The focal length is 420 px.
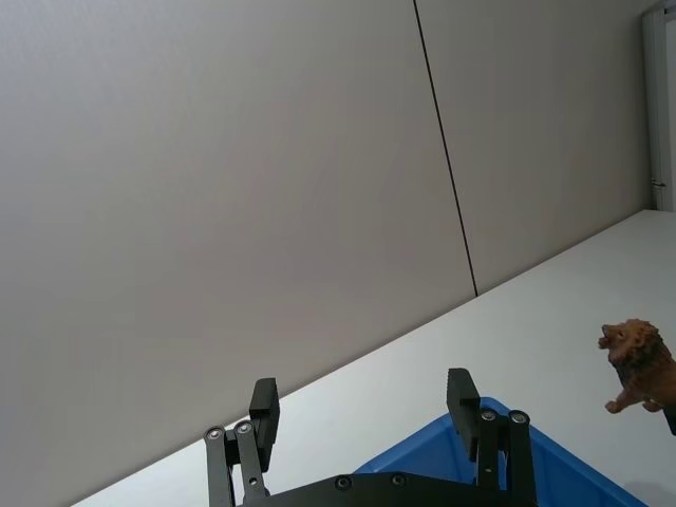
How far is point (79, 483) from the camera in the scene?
471 millimetres

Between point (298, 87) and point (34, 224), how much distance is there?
0.321 metres

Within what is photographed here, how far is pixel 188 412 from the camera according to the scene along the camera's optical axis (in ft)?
1.661

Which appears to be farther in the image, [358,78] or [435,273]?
[435,273]

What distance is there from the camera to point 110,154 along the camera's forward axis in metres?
0.437

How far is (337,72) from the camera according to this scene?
517 millimetres

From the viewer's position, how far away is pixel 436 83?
0.573m

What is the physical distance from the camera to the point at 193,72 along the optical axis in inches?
17.93

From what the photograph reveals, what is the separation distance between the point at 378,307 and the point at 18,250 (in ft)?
1.403

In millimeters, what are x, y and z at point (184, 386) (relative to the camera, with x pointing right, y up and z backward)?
(-187, -167, -498)

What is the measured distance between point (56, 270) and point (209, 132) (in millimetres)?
217

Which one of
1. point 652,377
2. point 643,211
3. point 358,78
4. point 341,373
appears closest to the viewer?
point 652,377

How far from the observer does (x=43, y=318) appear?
426 millimetres

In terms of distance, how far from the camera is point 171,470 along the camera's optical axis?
19.28 inches

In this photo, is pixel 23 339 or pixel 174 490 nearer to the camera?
pixel 23 339

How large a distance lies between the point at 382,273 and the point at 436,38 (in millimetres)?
328

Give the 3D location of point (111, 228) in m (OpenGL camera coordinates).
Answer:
(-0.247, 0.020, -0.447)

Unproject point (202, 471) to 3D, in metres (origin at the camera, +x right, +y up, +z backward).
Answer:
(-0.159, -0.260, -0.478)

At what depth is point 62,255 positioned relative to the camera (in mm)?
430

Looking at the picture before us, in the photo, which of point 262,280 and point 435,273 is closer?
point 262,280

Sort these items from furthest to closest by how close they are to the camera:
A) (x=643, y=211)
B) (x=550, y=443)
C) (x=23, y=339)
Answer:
1. (x=643, y=211)
2. (x=23, y=339)
3. (x=550, y=443)

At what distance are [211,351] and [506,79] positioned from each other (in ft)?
1.854

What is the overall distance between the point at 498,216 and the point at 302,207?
32.6 centimetres
